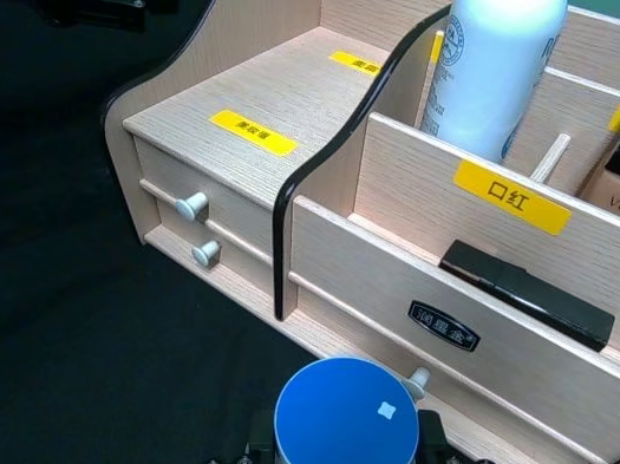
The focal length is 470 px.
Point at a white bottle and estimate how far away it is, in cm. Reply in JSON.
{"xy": [498, 43], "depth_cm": 17.4}
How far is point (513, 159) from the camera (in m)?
0.249
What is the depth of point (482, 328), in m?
0.174
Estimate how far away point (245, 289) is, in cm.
26.9
